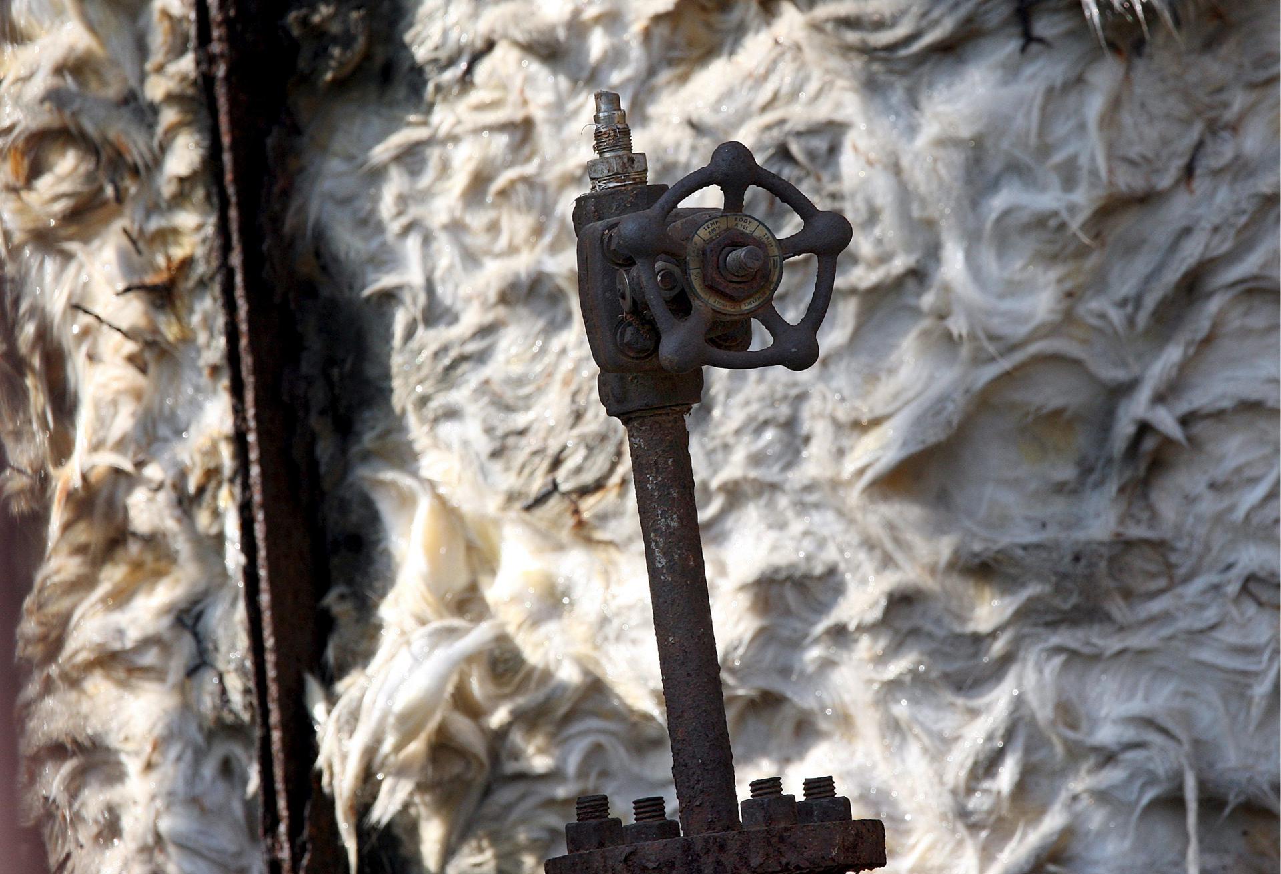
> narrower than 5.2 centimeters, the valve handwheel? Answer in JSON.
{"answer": false}
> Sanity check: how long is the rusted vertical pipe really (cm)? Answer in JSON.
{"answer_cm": 15.5}
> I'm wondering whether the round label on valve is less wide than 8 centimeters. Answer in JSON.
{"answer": true}
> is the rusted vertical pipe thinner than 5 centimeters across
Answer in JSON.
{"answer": true}
